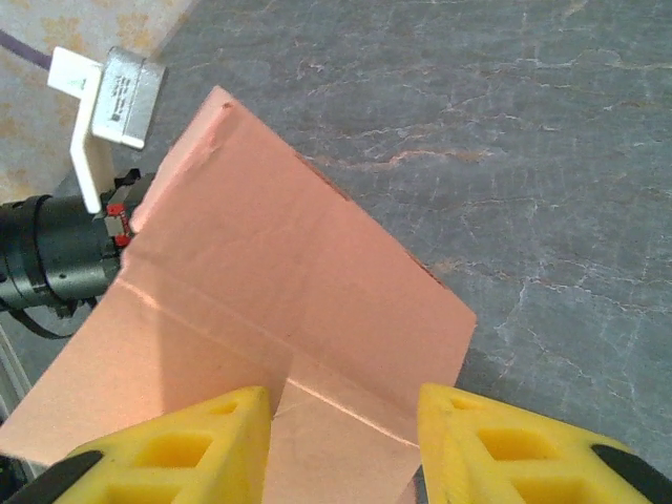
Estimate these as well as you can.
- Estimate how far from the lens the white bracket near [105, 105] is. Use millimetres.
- approx. 183 mm
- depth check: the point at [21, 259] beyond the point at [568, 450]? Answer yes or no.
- yes
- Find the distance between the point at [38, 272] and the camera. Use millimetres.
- approx. 200 mm
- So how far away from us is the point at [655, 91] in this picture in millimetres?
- approx. 305 mm
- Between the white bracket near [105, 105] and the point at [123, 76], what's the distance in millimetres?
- approx. 15 mm
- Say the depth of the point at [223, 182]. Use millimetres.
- approx. 92 mm
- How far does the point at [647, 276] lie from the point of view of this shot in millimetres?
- approx. 266 mm
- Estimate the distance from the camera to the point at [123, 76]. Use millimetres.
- approx. 181 mm
